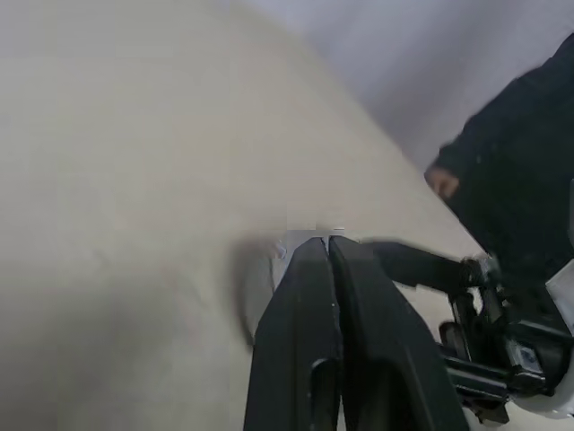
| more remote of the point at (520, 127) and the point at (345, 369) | point at (520, 127) |
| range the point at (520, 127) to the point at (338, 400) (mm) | 1015 |
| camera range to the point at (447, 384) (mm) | 55 |
